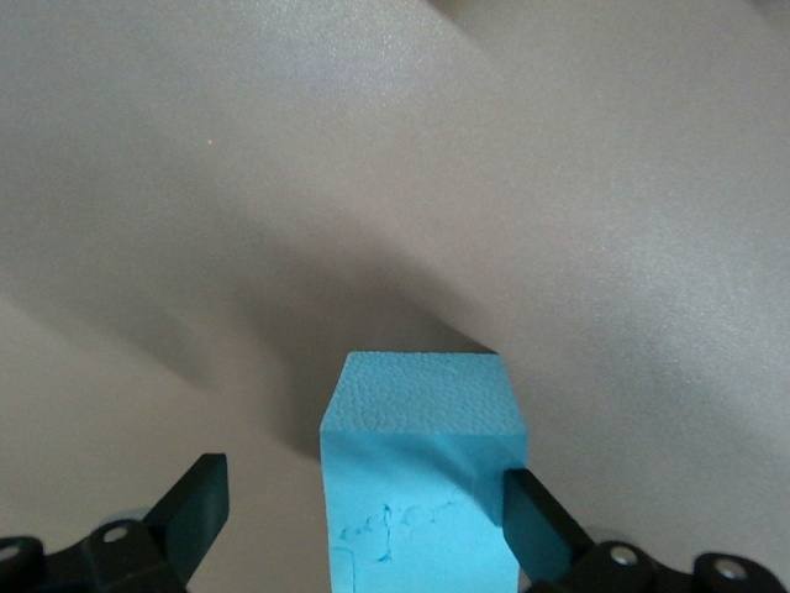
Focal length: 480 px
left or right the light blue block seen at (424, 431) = Right.
